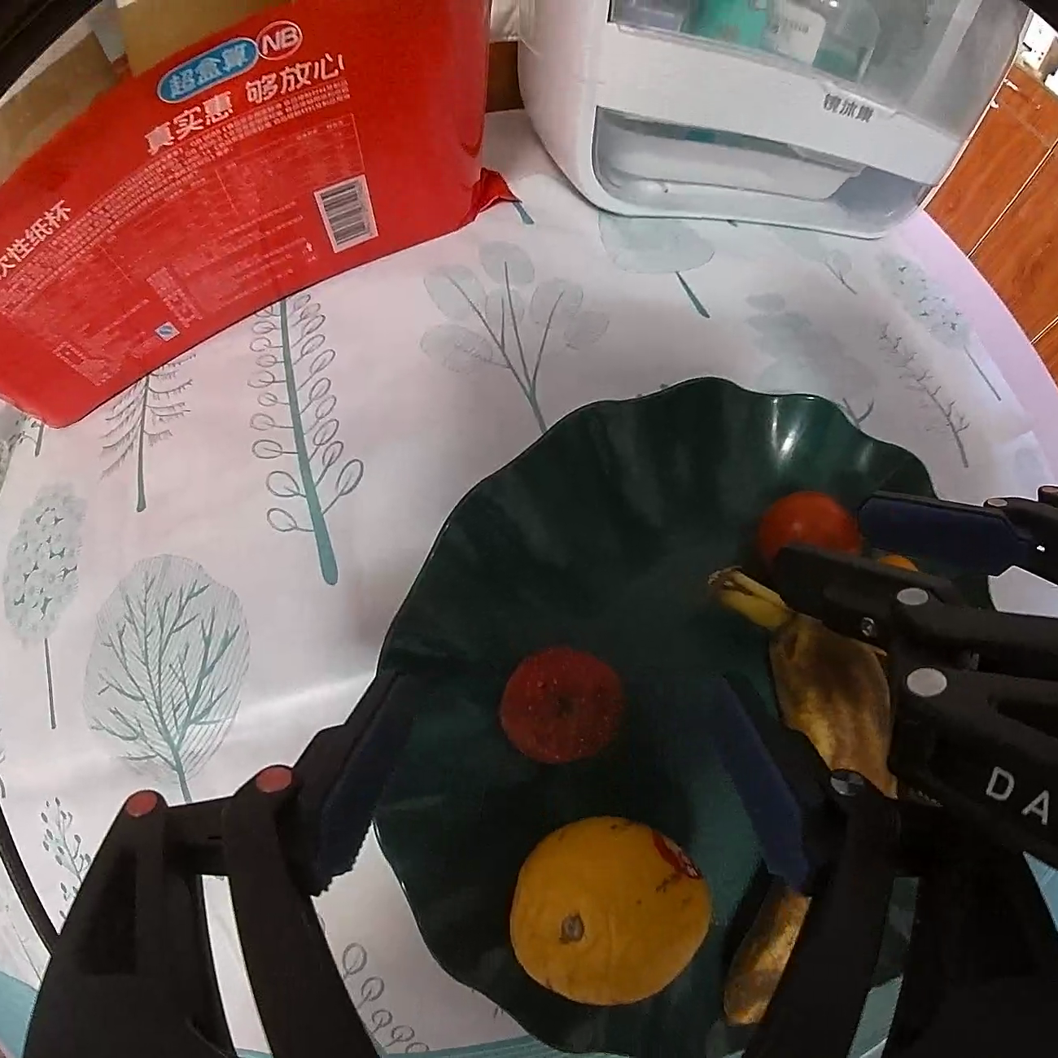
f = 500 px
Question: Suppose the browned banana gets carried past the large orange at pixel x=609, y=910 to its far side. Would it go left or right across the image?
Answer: left

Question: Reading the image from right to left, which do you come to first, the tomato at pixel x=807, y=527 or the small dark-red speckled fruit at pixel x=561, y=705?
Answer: the tomato

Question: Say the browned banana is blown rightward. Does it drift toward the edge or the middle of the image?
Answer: the edge

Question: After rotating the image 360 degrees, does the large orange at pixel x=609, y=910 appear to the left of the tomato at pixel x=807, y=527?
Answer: yes

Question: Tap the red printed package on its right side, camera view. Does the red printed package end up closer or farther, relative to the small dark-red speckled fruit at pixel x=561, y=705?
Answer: farther

